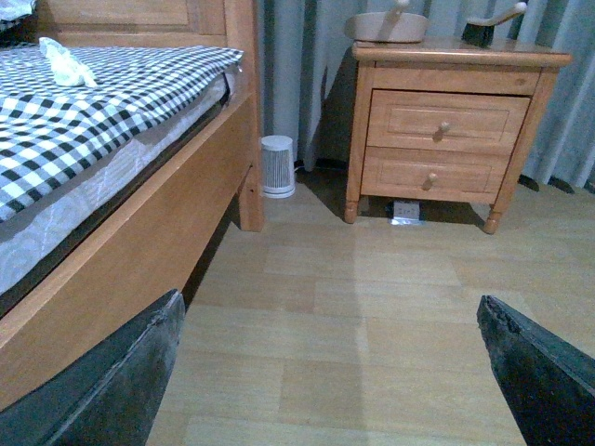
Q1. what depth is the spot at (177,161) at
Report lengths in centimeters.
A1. Around 49.0 cm

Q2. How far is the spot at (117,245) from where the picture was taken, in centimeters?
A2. Around 34.6 cm

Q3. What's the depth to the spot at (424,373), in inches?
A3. Around 27.5 in

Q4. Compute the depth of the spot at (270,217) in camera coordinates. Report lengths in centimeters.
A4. Around 118.4 cm

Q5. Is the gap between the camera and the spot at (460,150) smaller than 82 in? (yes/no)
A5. Yes

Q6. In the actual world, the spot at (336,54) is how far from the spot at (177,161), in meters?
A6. Around 0.962 m

